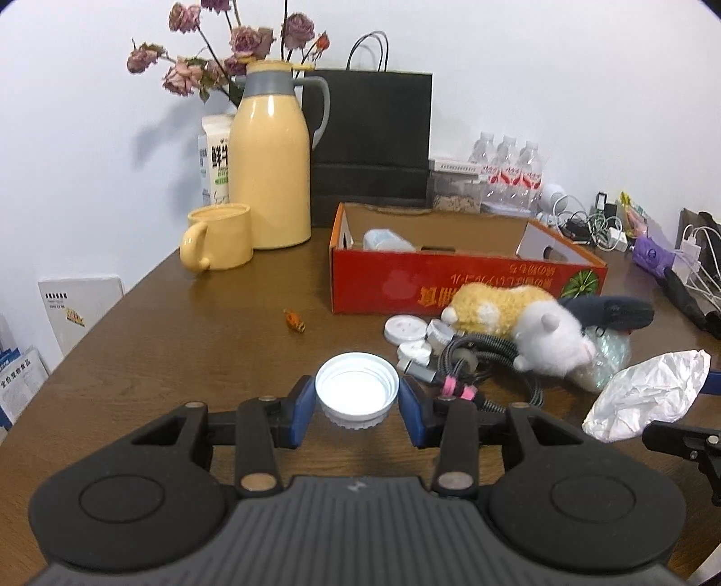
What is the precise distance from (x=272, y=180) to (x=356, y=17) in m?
0.48

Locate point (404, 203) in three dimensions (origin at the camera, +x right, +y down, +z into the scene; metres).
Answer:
(0.092, -0.196, 0.652)

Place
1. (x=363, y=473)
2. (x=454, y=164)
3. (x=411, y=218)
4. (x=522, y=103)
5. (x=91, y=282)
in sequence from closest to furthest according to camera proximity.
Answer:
1. (x=363, y=473)
2. (x=411, y=218)
3. (x=454, y=164)
4. (x=522, y=103)
5. (x=91, y=282)

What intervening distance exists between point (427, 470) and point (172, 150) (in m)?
0.83

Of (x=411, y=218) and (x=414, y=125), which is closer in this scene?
(x=411, y=218)

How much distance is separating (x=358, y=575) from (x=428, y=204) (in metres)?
0.69

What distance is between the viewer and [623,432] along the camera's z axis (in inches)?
5.92

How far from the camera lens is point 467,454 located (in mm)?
70

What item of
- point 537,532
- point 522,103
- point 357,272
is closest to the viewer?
point 537,532

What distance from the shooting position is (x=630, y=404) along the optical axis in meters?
0.15

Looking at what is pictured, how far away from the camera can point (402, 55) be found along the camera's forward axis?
61.0 centimetres

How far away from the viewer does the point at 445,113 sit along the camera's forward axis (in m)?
0.68

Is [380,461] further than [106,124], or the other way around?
[106,124]

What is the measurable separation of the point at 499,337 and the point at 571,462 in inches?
8.52

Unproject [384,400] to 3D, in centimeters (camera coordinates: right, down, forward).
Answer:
(1.1, 4.3, 14.3)

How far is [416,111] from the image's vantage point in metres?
0.57

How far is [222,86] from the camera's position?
0.51m

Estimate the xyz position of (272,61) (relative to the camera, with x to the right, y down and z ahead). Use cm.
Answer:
(-13.5, -37.4, 41.9)

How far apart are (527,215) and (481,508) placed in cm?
73.3

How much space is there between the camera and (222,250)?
1.434 ft

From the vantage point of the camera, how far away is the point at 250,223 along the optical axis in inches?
18.46

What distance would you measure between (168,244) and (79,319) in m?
0.48

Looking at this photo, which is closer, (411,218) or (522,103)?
(411,218)
